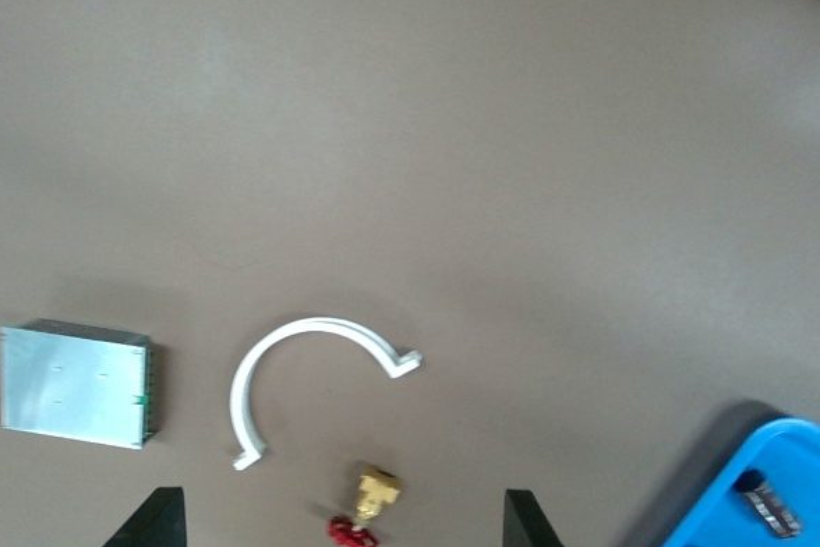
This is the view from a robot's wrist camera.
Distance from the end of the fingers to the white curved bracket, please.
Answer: Approximately 12.4 inches.
